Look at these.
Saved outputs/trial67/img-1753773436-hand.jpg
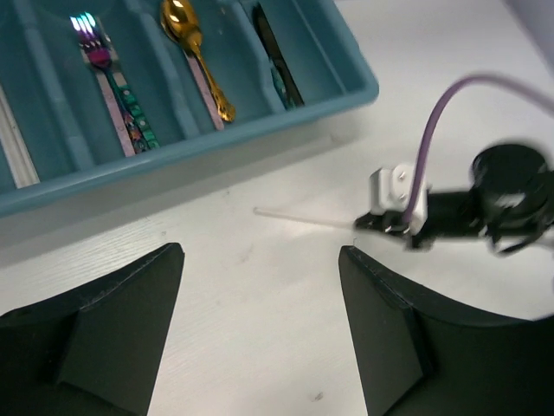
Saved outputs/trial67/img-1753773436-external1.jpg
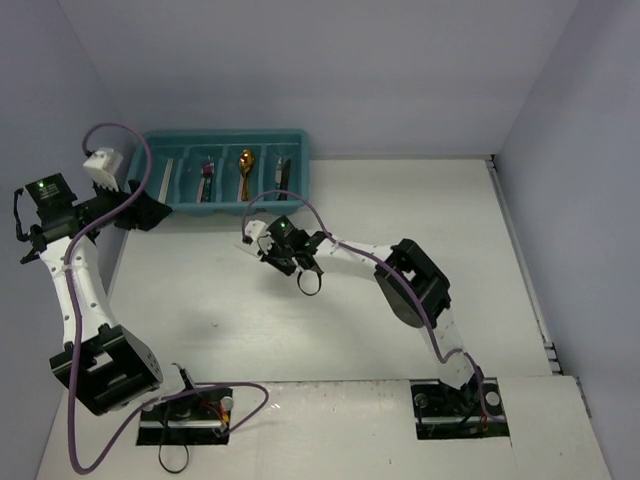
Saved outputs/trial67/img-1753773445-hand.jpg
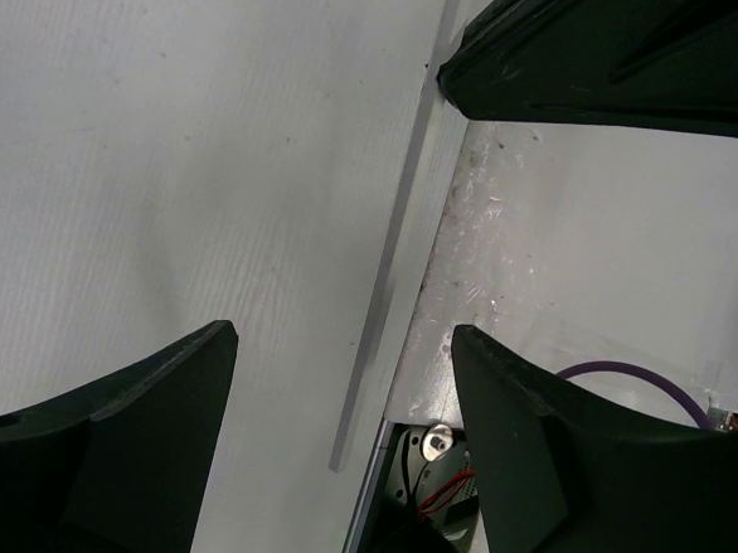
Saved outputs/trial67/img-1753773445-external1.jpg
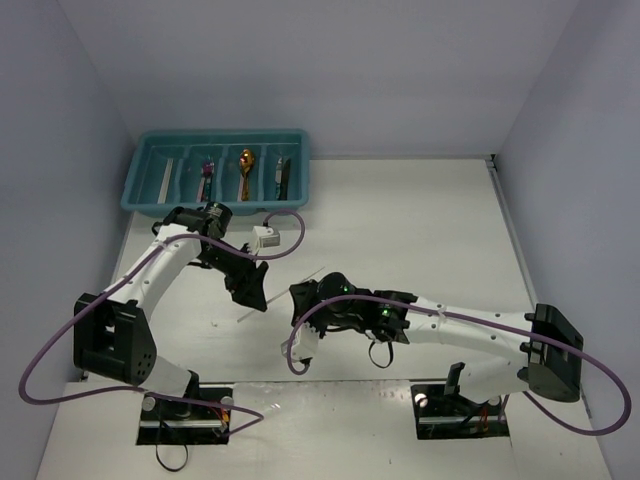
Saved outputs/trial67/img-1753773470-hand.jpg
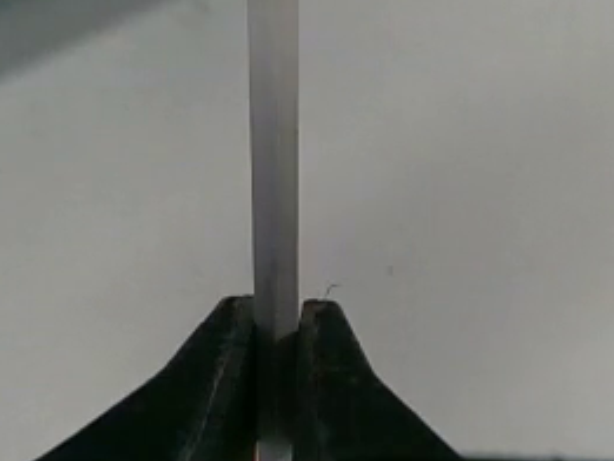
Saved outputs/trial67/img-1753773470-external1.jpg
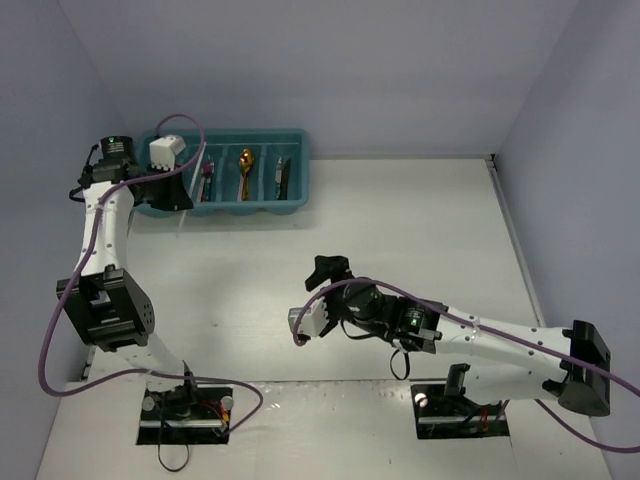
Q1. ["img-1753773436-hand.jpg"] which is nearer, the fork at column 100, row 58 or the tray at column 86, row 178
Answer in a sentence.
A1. The closer one is the tray.

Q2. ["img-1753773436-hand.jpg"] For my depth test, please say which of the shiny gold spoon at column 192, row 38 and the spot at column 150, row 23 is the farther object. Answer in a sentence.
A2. That's the shiny gold spoon at column 192, row 38.

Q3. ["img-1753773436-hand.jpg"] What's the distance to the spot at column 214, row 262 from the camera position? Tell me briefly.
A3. Estimated at 0.415 m.

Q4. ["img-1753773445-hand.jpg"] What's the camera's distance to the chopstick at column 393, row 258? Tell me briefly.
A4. 0.324 m from the camera.

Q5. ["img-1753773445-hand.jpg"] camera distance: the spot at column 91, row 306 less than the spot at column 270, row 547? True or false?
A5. true

